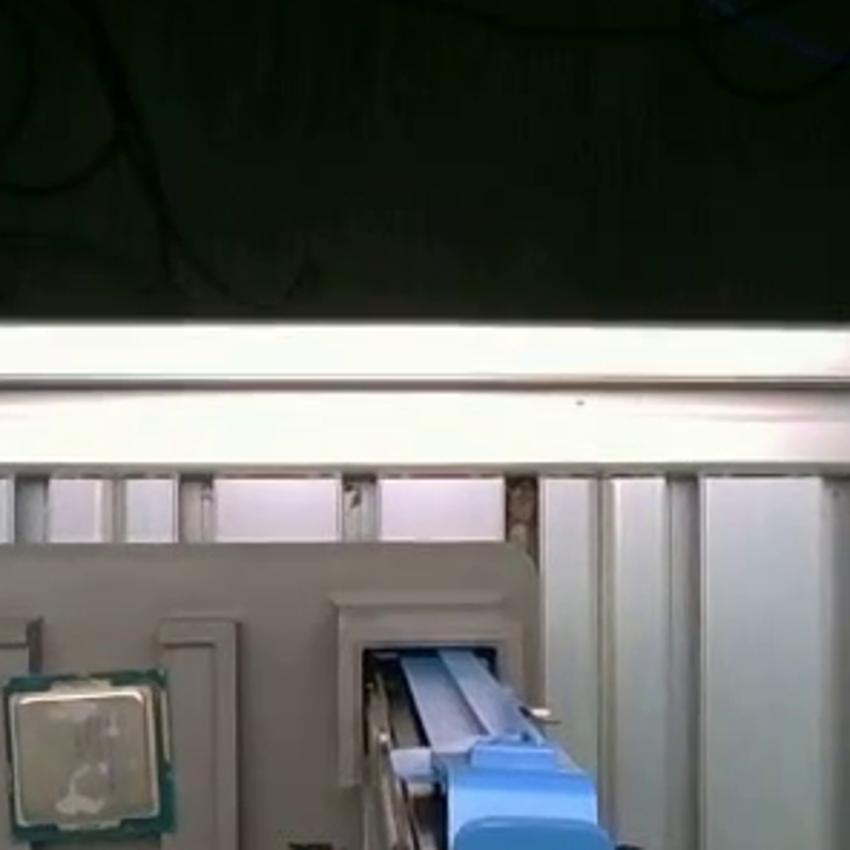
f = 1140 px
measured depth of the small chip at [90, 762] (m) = 0.253
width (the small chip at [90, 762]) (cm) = 3.4
